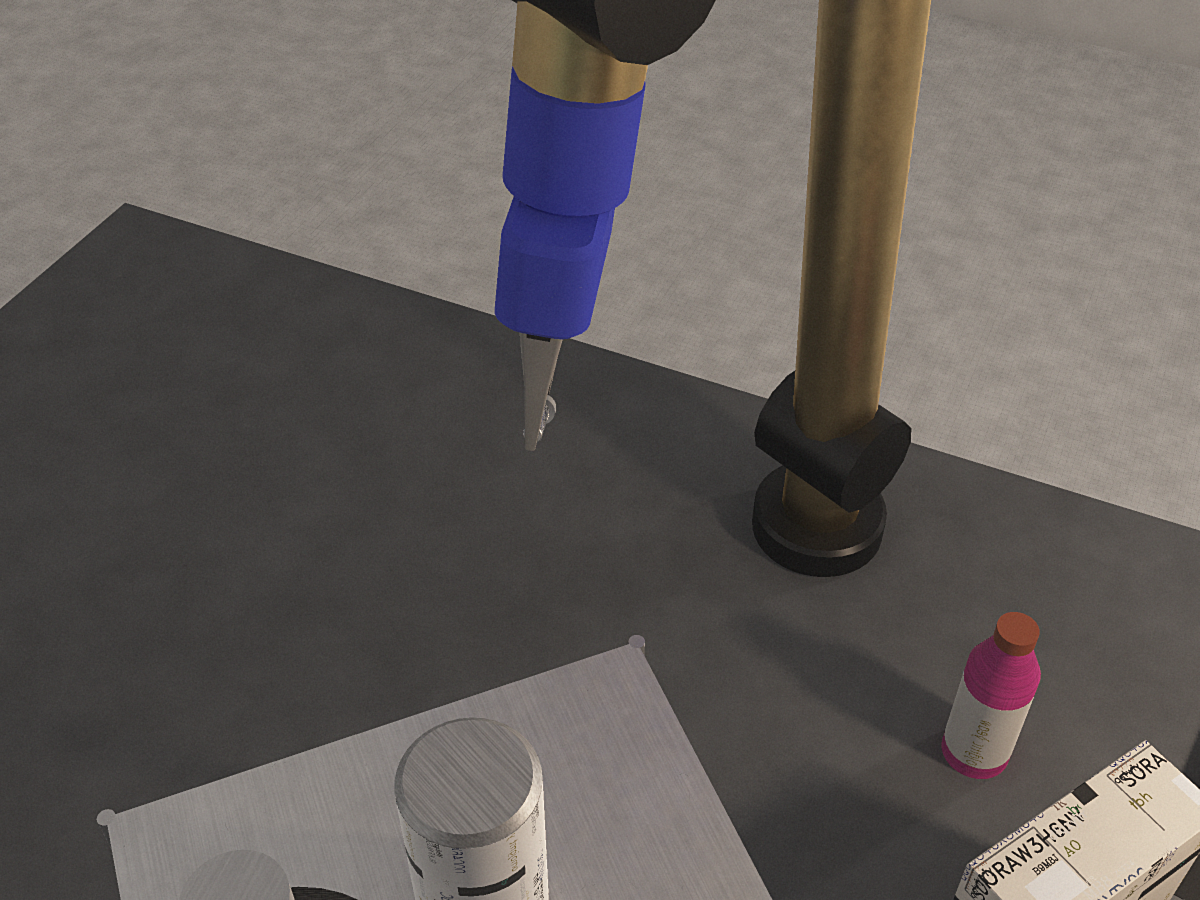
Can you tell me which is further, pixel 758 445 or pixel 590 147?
pixel 758 445

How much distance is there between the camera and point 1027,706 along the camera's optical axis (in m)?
1.04

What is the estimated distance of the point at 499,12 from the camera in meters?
3.61

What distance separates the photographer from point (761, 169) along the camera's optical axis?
3.12 metres

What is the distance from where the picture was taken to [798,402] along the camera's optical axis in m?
1.15

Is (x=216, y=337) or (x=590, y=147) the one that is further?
(x=216, y=337)

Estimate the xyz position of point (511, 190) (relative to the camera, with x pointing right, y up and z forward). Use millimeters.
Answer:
(-47, 138, 746)

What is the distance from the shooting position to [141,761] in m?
1.11

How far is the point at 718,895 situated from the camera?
0.71 meters

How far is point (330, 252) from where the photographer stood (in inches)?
114.43

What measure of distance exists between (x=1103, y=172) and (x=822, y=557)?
222.7 centimetres

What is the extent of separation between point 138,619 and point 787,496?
574 mm

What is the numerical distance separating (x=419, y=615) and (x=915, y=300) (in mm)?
1829

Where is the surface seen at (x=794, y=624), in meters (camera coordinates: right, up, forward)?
(0.167, -0.150, 1.205)

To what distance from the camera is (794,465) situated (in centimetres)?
118.1

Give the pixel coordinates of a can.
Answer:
[473,813]

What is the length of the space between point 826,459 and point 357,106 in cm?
242.0

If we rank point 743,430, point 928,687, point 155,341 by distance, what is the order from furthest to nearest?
point 155,341 → point 743,430 → point 928,687
